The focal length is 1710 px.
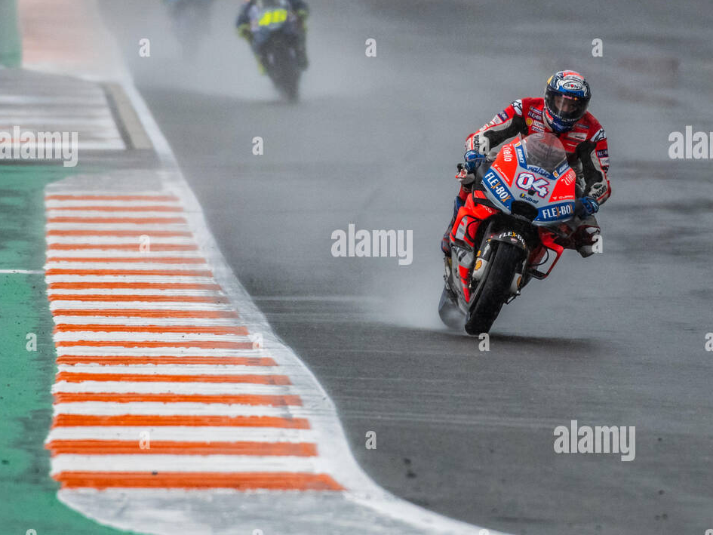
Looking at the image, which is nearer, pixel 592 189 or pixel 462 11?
pixel 592 189

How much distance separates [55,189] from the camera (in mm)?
17707

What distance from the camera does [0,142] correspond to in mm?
20613

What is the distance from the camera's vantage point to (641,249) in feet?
50.1

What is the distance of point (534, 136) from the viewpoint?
37.8 feet

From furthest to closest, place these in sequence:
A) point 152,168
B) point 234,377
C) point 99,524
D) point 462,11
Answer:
1. point 462,11
2. point 152,168
3. point 234,377
4. point 99,524

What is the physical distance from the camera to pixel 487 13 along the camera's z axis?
3645cm

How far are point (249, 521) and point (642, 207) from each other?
10048 millimetres

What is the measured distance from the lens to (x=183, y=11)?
30.4 metres

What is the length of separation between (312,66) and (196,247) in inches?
547

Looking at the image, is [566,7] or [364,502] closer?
[364,502]

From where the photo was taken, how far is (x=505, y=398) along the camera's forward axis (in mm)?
10253

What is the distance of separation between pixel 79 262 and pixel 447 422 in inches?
214

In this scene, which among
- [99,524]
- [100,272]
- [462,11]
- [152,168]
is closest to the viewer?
[99,524]

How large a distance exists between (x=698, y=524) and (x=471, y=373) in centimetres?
298

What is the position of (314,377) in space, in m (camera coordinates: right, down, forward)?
(-0.26, 0.69, 10.69)

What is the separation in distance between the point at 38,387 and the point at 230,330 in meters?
1.94

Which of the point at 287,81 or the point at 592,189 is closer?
the point at 592,189

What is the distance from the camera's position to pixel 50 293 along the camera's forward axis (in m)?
13.1

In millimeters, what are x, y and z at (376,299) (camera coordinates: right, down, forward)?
(151, 244, 13193)

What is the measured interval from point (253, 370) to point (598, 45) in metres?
21.3

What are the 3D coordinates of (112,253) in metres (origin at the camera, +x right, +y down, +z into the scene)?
(-2.09, -0.12, 14.71)

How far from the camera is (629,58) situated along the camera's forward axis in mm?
29642
